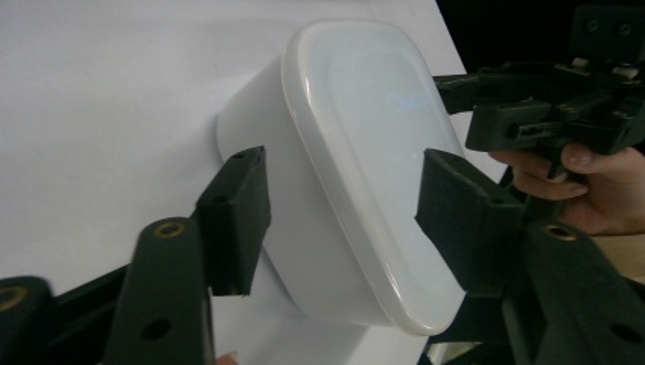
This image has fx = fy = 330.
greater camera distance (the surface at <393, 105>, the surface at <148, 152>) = the surface at <393, 105>
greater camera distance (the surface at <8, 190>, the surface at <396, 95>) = the surface at <396, 95>
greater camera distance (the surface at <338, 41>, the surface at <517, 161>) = the surface at <517, 161>
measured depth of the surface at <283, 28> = 20.6 cm
